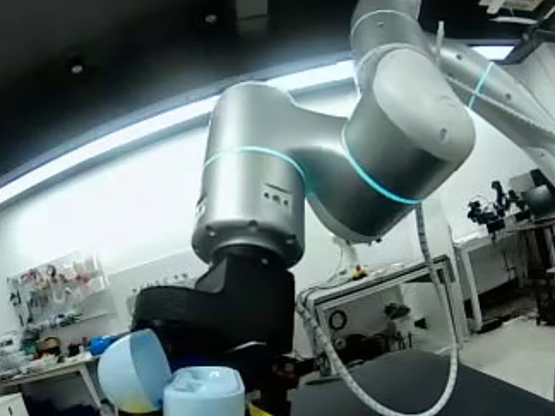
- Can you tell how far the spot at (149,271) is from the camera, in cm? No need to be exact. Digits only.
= 304
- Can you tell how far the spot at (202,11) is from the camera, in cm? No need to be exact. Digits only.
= 289
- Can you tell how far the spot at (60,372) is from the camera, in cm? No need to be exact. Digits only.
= 224
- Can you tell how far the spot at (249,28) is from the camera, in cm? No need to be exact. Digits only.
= 286
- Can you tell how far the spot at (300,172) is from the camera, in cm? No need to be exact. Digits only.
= 33
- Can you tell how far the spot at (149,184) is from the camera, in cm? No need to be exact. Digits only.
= 324
